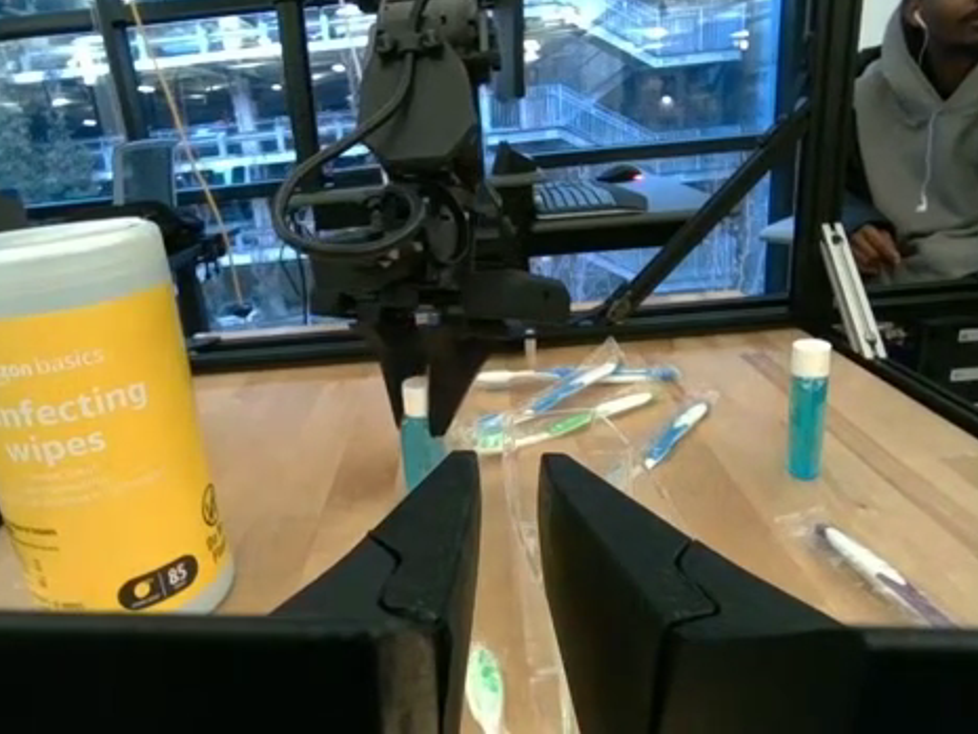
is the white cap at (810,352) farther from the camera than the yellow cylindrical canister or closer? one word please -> farther
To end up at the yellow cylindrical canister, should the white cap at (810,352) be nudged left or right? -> left
